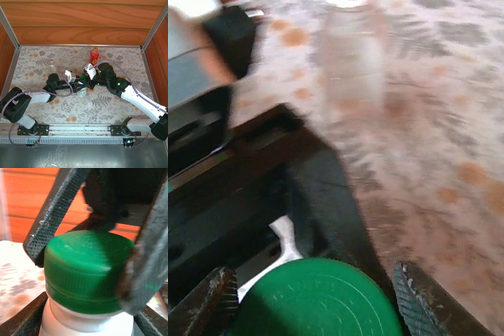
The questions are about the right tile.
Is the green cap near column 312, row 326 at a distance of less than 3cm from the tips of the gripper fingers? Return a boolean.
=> True
